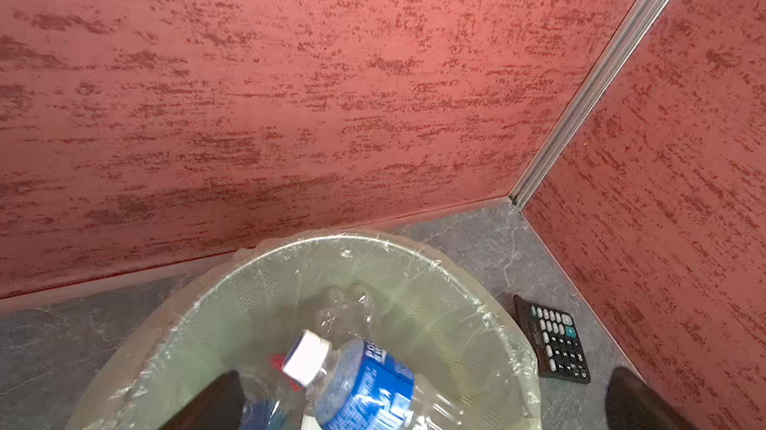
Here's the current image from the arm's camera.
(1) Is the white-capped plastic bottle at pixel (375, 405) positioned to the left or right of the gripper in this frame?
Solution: Going by the photo, left.
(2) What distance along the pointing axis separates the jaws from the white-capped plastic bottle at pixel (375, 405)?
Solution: Roughly 109 millimeters.
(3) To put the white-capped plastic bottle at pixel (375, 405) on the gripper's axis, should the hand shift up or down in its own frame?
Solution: It's down in the gripper's frame.
